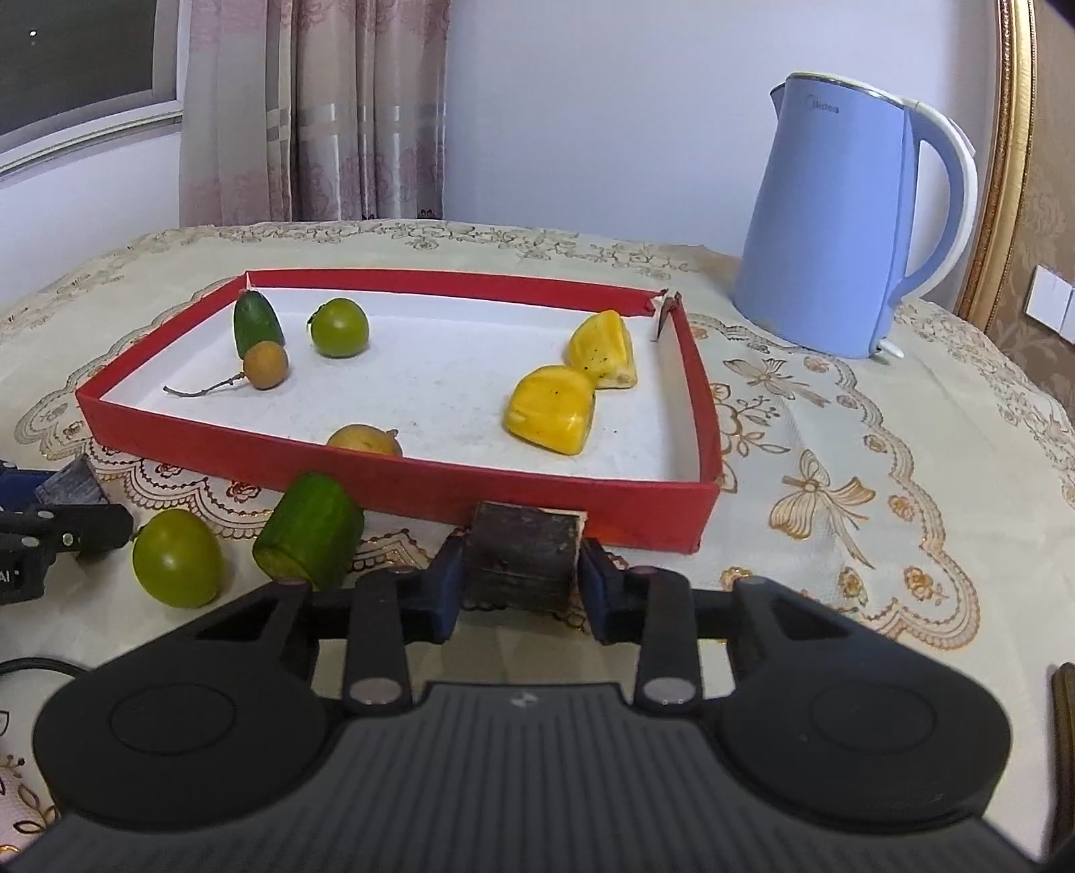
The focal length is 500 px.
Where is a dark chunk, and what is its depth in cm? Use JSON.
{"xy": [523, 561], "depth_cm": 14.4}
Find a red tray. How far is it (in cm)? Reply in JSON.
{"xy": [430, 487], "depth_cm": 17.5}
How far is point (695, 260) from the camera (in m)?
0.521
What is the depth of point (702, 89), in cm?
86.4
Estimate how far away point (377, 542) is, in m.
0.180
